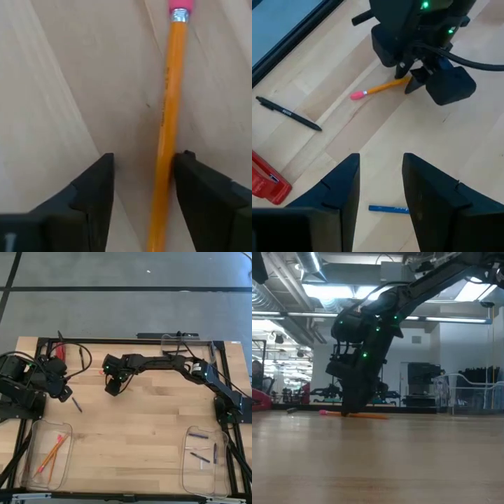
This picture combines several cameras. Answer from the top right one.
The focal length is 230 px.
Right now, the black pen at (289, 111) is 34 cm from the gripper tips.
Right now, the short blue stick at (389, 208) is 26 cm from the gripper tips.
